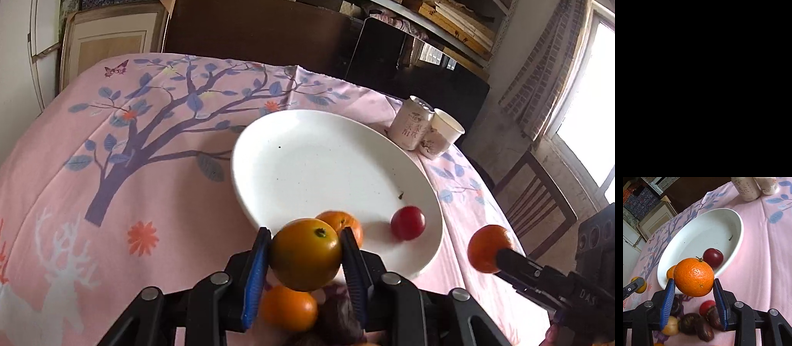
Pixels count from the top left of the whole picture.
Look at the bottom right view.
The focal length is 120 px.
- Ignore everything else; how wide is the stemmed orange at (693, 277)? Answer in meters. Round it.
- Around 0.04 m across.
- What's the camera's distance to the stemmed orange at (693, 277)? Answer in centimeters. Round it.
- Roughly 11 cm.
